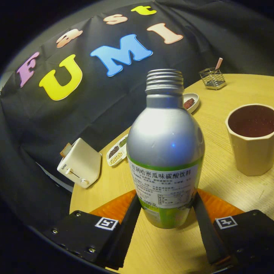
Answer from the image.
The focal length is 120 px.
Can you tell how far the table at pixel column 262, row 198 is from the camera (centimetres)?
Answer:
9.2 centimetres.
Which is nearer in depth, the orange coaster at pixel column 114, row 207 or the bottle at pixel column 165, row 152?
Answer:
The bottle.
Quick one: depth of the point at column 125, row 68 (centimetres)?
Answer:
66.9 centimetres.
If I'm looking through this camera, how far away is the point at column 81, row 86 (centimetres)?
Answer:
66.1 centimetres.
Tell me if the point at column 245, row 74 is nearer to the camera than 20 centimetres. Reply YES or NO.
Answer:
NO.
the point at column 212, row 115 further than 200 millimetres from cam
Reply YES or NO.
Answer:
YES.
